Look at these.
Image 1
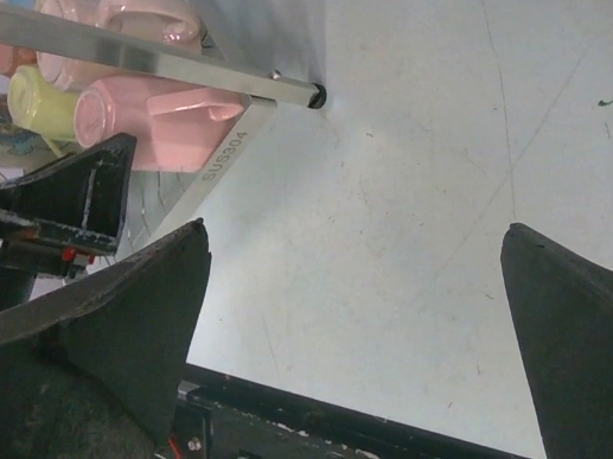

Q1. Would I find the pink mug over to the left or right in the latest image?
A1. Left

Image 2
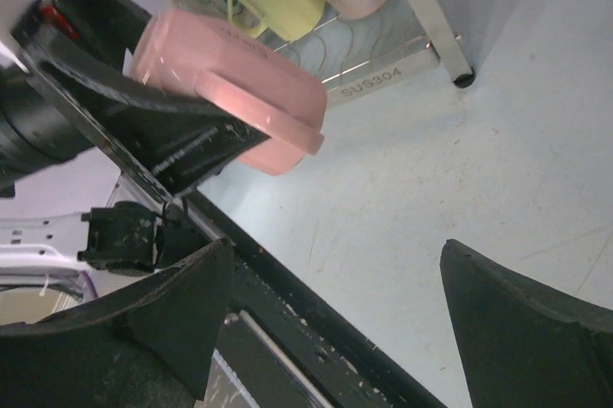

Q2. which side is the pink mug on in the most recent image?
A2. Left

